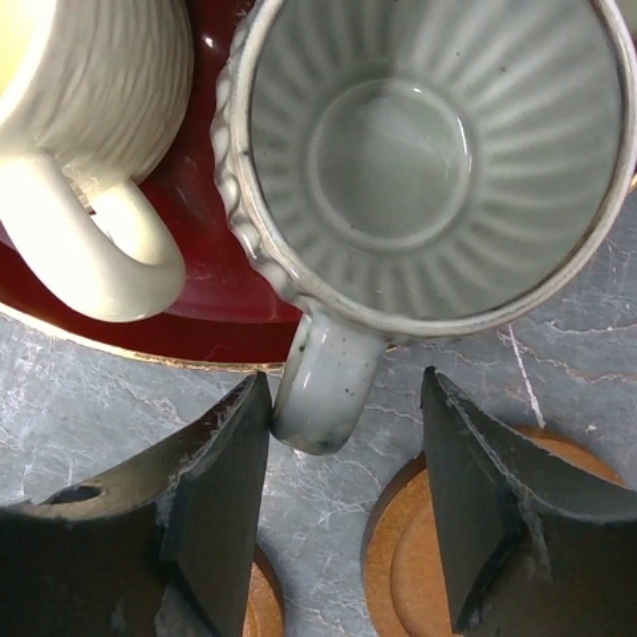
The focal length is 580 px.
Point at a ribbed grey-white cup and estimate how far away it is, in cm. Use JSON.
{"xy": [427, 125], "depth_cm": 13.2}
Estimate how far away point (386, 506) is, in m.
0.207
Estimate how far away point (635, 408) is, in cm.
21.9
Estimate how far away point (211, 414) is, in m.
0.111
